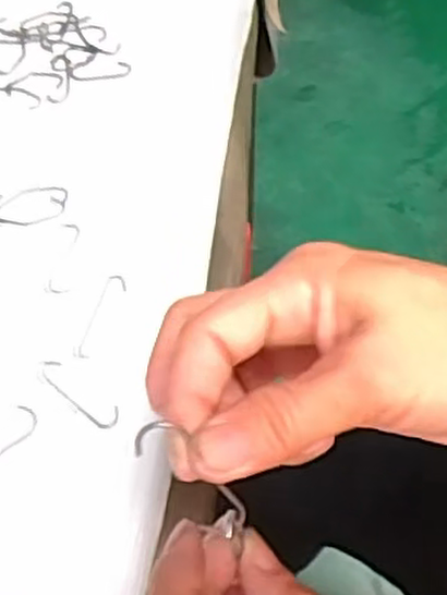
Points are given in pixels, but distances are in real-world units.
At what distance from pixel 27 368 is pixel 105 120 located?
0.147 metres

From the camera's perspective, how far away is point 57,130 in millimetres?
428

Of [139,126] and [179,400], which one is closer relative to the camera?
[179,400]

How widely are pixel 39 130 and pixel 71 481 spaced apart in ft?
0.620

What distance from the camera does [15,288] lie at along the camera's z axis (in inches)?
15.05

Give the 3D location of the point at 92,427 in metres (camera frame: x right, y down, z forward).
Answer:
(-0.055, 0.055, 0.349)

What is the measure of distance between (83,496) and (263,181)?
103.8cm

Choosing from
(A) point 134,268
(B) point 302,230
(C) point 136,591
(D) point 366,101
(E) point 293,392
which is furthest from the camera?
(D) point 366,101

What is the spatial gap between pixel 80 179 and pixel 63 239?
37mm

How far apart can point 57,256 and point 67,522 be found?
0.124 m

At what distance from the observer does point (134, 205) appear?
15.97 inches

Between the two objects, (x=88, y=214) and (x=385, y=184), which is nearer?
(x=88, y=214)

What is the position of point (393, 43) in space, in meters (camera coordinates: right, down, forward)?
(0.323, -0.484, 1.499)

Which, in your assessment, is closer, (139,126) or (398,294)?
(398,294)

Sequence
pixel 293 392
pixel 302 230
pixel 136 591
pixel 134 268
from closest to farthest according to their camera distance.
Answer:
pixel 293 392 < pixel 136 591 < pixel 134 268 < pixel 302 230

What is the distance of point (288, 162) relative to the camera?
1.358 metres

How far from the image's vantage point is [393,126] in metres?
1.405

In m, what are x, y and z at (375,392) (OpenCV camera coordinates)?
(0.040, 0.025, 0.215)

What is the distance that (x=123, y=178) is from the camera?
1.364 ft

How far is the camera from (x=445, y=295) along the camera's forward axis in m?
0.223

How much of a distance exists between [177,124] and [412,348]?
0.851 ft

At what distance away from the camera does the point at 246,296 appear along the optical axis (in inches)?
9.41

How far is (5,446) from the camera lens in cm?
34.9
